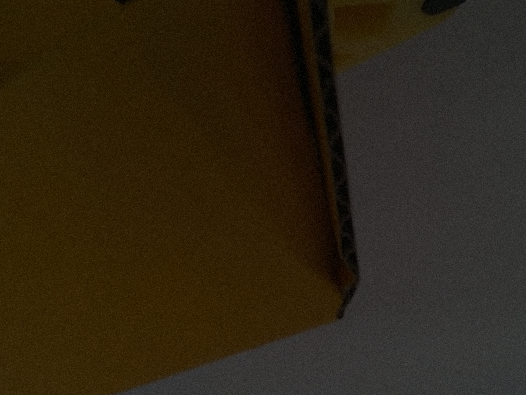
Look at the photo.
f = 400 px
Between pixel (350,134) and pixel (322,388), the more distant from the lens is pixel (322,388).
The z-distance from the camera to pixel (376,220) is 265mm.
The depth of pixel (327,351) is 338mm.
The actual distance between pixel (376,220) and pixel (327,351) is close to 140mm.
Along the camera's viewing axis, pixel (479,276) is 274mm out.
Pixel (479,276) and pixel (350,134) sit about 143mm from each other.
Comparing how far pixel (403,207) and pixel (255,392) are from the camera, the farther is pixel (255,392).
